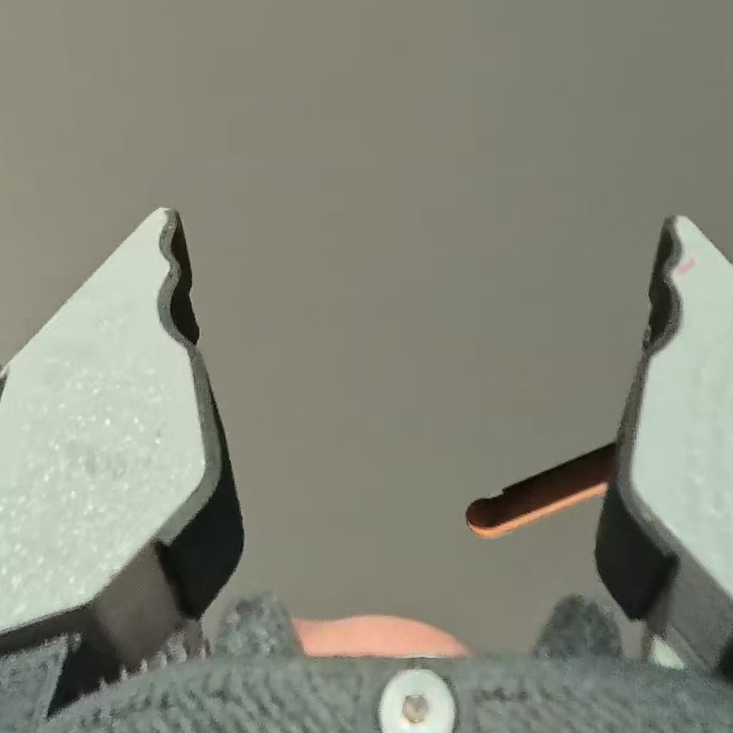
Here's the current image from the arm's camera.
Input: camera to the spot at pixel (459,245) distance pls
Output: 25.3 centimeters
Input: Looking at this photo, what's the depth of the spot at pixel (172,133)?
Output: 25.3 centimeters
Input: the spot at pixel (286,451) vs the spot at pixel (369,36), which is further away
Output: the spot at pixel (286,451)
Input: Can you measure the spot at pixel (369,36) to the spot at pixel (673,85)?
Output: 11.7 centimeters
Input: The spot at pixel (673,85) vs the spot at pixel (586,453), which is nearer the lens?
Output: the spot at pixel (673,85)
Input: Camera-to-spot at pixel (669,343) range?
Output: 9.1 centimeters
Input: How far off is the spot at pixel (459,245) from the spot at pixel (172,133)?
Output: 12.4 centimeters
